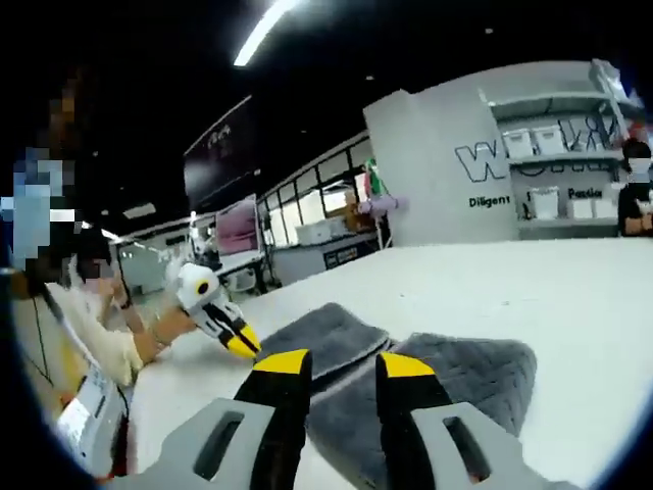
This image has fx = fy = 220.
The range from the camera to the spot at (518, 215) is 5.6 feet.
Comparing the spot at (194, 291) and the spot at (444, 182), the more distant object is the spot at (444, 182).
The spot at (378, 114) is at a depth of 8.5 feet.
The spot at (284, 271) lies at roughly 9.9 feet from the camera.
